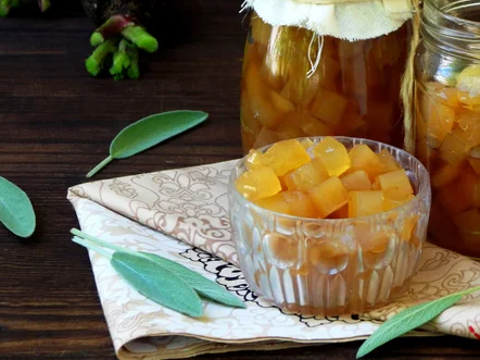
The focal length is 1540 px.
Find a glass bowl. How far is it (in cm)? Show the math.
Location: (331, 248)
Opposite edges: (240, 261), (425, 233)
Span in the image = sqrt((425 - 240)^2 + (261 - 233)^2) = 187 px
Actual span ≈ 8.1 cm
Distance from the camera = focal length * actual span / span in the image = 1540 * 8.1 / 187 = 66.7 cm
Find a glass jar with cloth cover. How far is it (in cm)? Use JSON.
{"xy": [329, 29], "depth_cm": 71.4}
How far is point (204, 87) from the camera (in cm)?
92.3
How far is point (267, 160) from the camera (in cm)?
69.4
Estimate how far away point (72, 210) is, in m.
0.78
